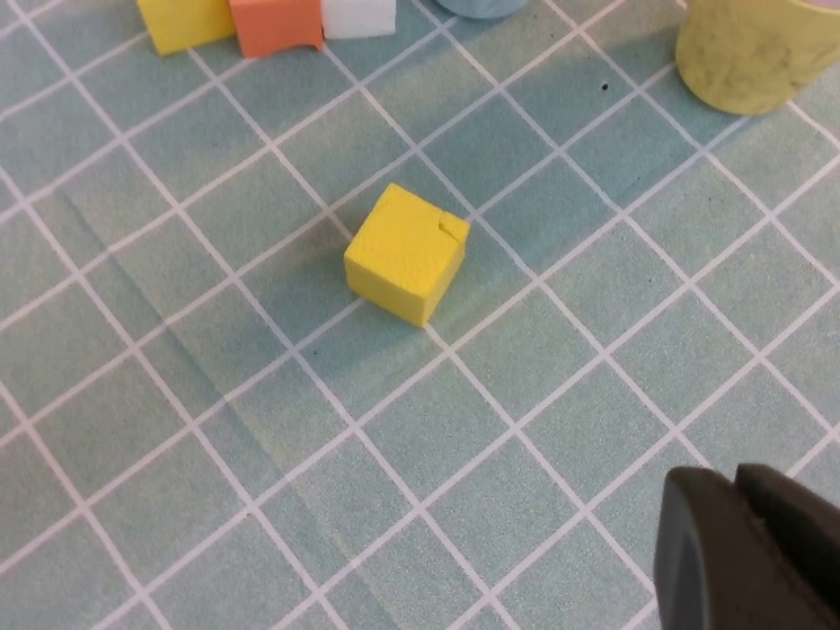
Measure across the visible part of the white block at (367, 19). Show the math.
Actual size ≈ 3.4 cm
Endpoints: (322, 19), (395, 19)
Apparent size = 395 − 322 = 73 px
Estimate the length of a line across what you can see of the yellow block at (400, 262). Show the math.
Actual size ≈ 4.7 cm
Endpoints: (378, 304), (432, 204)
Apparent size = √((432 − 378)² + (304 − 204)²) = 114 px
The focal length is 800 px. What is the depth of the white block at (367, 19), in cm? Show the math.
Depth = focal length × actual size ÷ apparent size = 800 × 3.4 ÷ 73 = 37.3 cm
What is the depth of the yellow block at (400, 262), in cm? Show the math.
Depth = focal length × actual size ÷ apparent size = 800 × 4.7 ÷ 114 = 33.0 cm
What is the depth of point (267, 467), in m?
0.313
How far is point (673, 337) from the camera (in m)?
0.336
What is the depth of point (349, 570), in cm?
30.0
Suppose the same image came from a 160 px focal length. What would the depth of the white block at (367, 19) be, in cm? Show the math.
Depth = focal length × actual size ÷ apparent size = 160 × 3.4 ÷ 73 = 7.5 cm
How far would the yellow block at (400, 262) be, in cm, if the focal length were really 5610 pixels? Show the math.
Depth = focal length × actual size ÷ apparent size = 5610 × 4.7 ÷ 114 = 231.3 cm
